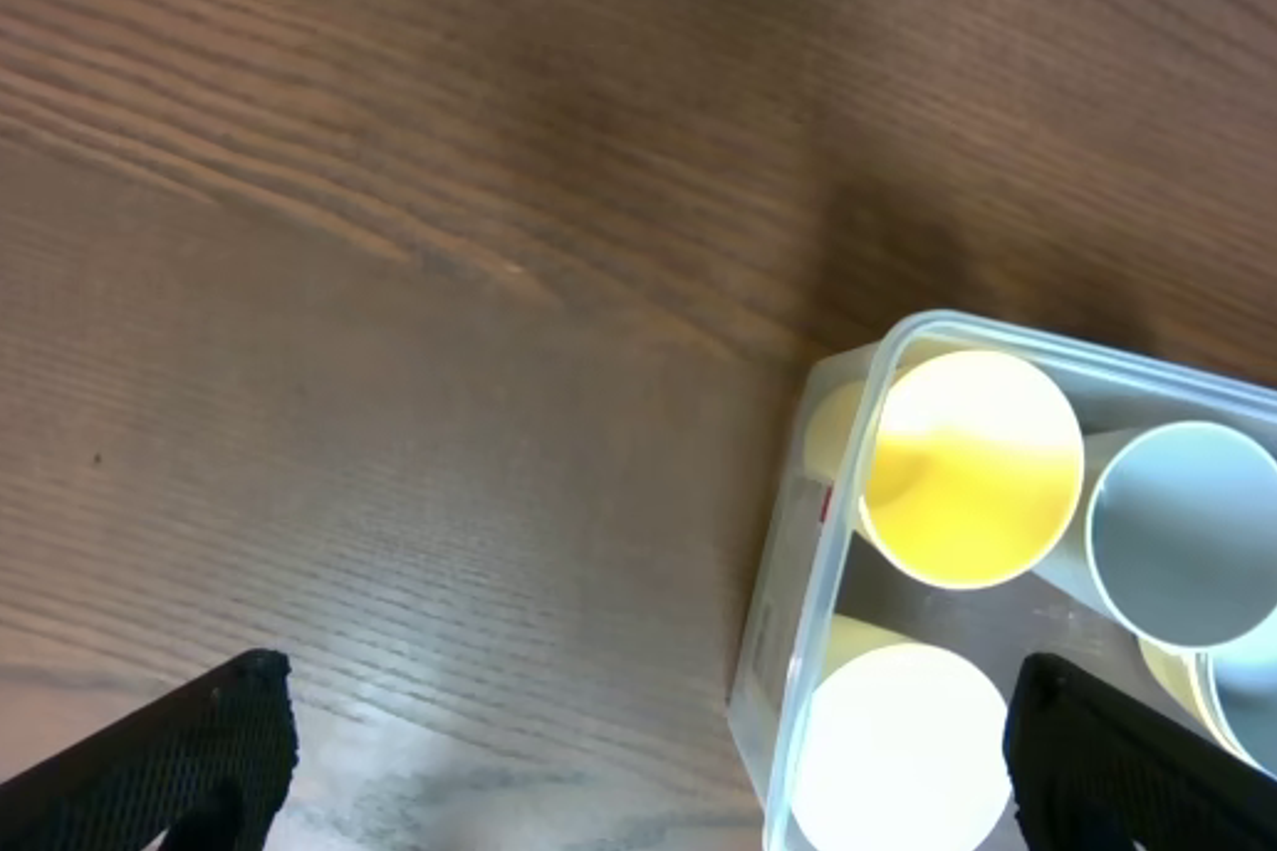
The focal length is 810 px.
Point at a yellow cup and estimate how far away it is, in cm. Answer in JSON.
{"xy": [976, 461], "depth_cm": 30.2}
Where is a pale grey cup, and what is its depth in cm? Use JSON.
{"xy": [1174, 555], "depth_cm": 29.8}
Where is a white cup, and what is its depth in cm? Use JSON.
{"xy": [907, 785], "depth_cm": 25.3}
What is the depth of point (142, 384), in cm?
30.3
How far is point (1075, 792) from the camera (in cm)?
7.6
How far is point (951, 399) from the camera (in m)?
0.264
